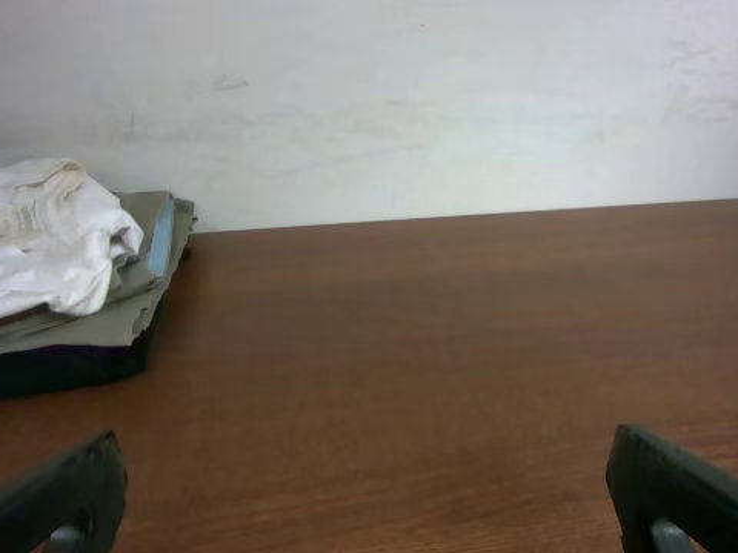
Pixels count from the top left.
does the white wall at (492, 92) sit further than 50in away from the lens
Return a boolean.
False
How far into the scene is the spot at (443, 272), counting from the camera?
About 20.5in
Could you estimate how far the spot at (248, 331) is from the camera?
About 17.1in
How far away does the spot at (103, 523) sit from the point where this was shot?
About 3.4in
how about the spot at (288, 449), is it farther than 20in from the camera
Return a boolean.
False
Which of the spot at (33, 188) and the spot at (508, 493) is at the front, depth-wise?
The spot at (508, 493)
